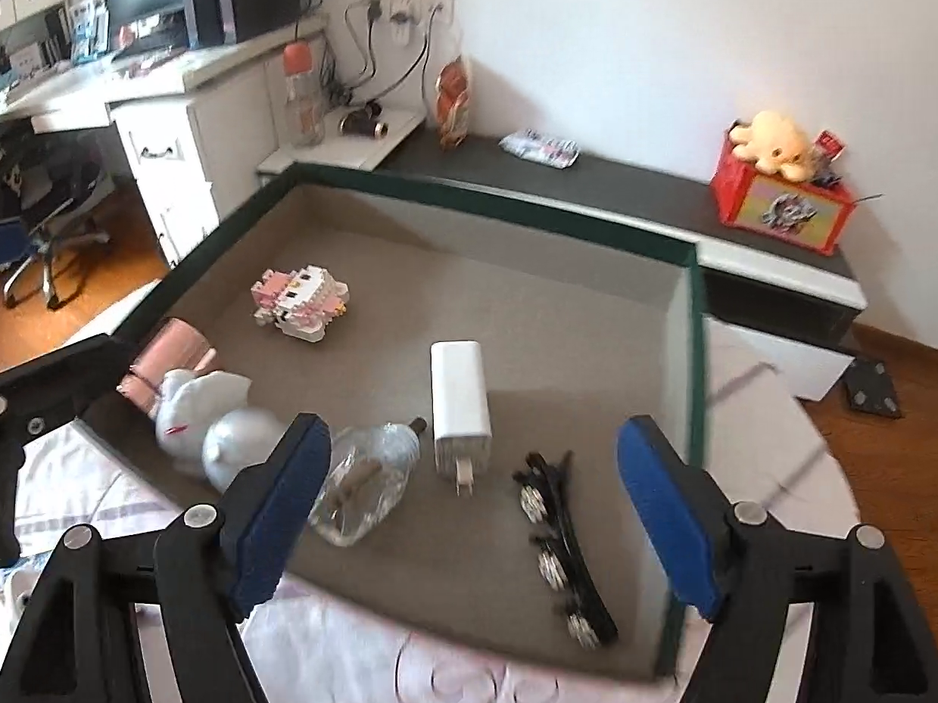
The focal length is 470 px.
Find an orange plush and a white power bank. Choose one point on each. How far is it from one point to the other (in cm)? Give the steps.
Orange plush: at (772, 140), depth ≈ 81.7 cm
White power bank: at (456, 365), depth ≈ 20.5 cm
Offset across the image ≈ 76.2 cm
Depth offset = 81.7 - 20.5 = 61.2 cm
Straight-line distance = √(offset across the image² + depth offset²) = √(76.2² + 61.2²) = 97.7 cm
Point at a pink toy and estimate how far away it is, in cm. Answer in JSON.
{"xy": [300, 304], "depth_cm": 24.7}
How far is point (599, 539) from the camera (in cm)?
18.4
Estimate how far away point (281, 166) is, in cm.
102.0
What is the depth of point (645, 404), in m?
0.240
